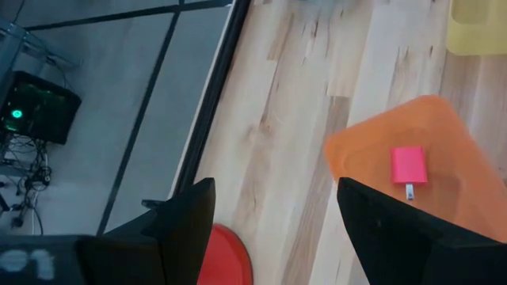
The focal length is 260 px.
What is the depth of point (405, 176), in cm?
27.2
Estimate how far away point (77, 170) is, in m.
2.135
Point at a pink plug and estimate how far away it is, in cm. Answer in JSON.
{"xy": [409, 174], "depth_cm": 27.1}
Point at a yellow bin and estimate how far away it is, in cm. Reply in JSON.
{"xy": [478, 16], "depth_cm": 30.9}
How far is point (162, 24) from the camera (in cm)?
211.8
